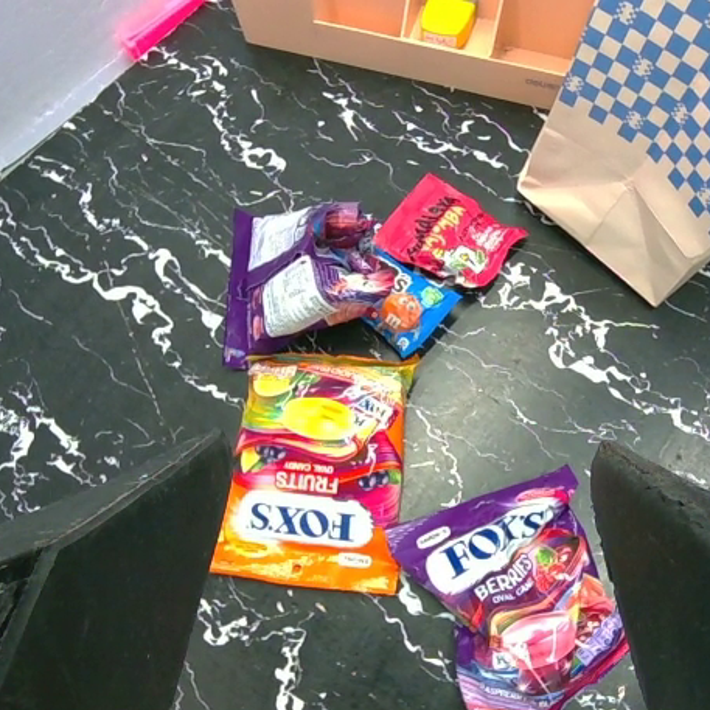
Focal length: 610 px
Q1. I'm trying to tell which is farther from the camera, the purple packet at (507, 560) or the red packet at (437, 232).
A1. red packet

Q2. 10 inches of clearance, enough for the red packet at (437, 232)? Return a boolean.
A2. true

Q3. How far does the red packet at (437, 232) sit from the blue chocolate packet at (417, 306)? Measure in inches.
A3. 2.9

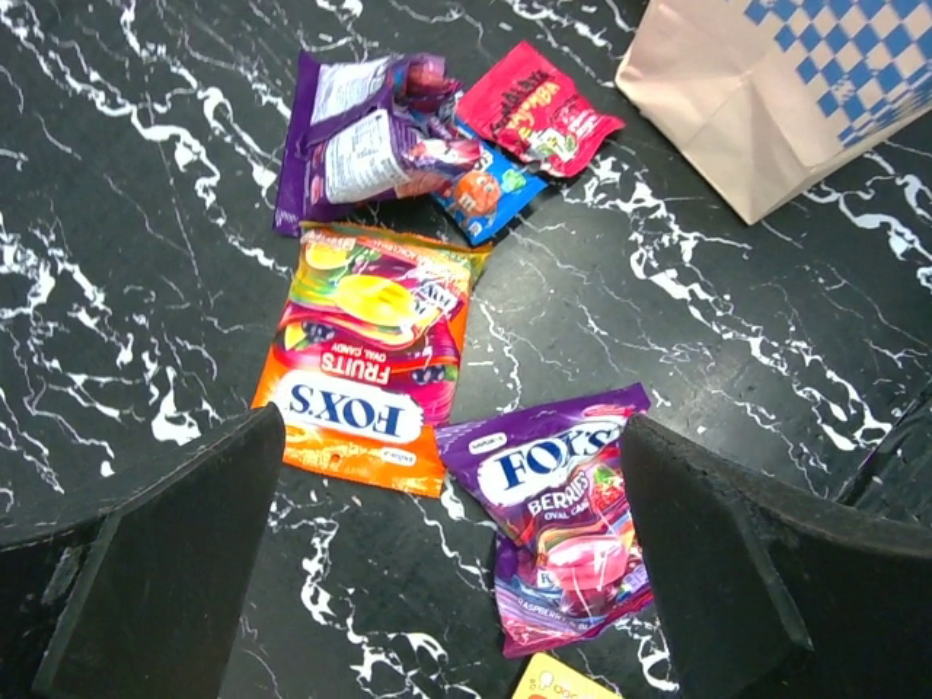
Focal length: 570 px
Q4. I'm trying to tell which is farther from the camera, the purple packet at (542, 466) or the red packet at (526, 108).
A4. red packet

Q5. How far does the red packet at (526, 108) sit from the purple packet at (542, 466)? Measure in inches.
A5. 10.3

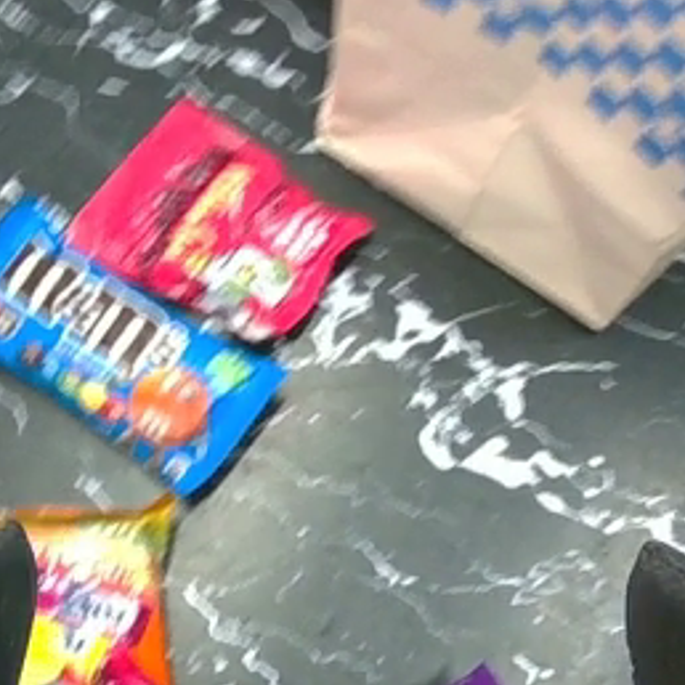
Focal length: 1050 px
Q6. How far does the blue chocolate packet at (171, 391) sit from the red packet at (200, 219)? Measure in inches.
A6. 3.2

